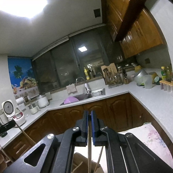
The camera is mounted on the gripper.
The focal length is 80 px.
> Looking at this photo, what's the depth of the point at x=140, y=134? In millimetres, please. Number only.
335
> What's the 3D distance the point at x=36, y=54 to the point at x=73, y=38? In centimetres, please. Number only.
121.2
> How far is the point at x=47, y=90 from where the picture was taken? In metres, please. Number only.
2.142
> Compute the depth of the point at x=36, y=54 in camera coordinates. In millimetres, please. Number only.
1979
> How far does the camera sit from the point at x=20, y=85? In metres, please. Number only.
1.513
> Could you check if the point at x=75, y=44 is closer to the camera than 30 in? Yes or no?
no
